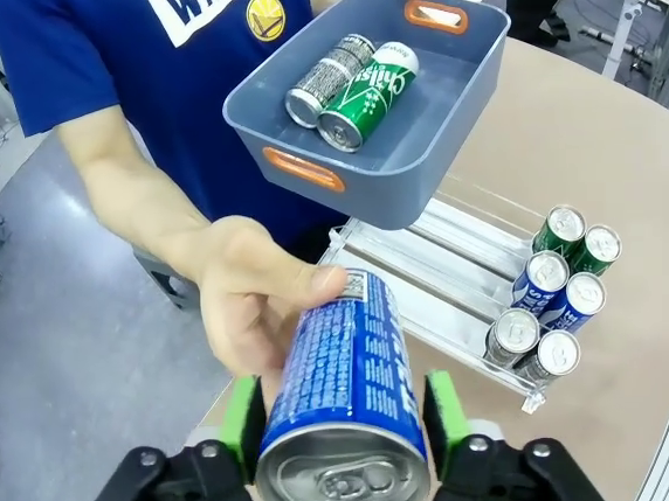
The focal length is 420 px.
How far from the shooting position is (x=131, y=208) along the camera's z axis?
13.48 inches

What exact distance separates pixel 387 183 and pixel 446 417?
21.6 cm

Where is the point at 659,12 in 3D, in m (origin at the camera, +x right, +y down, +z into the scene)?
(2.617, -1.972, 2.268)

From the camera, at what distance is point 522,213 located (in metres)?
0.631

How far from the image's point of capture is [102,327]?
5.479 feet

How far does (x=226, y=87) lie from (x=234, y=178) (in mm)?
141

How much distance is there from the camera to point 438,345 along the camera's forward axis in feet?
1.817

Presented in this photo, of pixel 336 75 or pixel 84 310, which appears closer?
pixel 336 75

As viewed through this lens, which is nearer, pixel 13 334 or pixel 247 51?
pixel 247 51

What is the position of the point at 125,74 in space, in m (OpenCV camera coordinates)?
(-0.224, -0.190, 0.386)

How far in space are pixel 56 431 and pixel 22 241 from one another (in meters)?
1.204

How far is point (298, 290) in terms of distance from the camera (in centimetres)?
19.8

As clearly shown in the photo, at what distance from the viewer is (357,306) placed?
165 mm

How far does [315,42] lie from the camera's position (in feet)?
1.361

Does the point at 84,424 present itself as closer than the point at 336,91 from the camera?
No

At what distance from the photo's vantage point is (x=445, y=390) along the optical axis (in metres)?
0.127

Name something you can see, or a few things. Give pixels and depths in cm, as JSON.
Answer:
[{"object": "blue can", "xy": [344, 362], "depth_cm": 12.6}, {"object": "green can", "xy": [370, 94], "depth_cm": 38.7}, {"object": "dark can", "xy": [330, 79], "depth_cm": 40.5}]

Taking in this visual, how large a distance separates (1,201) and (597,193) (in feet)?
10.509
